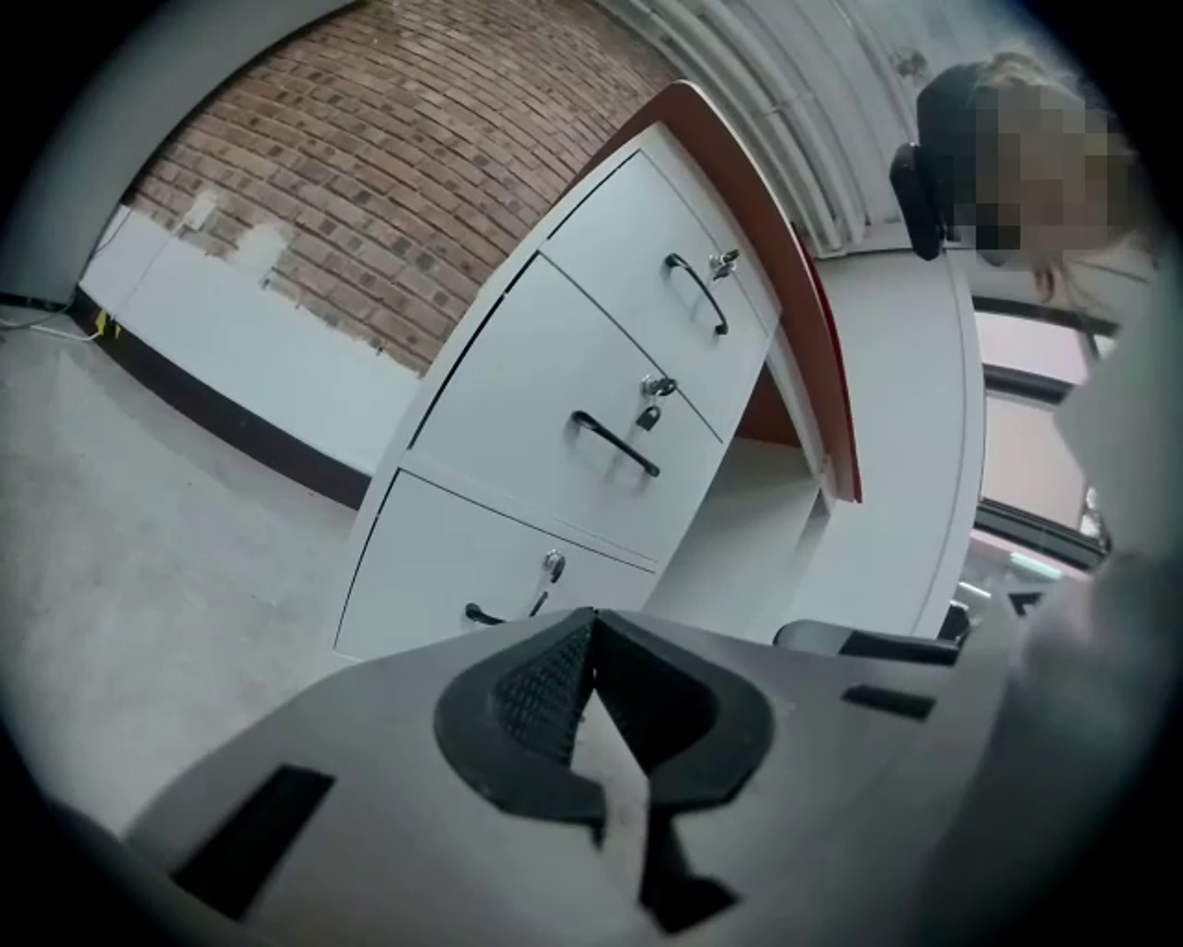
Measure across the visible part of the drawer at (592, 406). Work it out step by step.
Real size ≈ 17.1 cm
Edge pixels: (535, 511), (630, 340)
Apparent size = √((630 − 535)² + (511 − 340)²) = 196 px
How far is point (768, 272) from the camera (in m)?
0.317
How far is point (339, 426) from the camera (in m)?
0.504
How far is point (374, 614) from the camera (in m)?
0.174
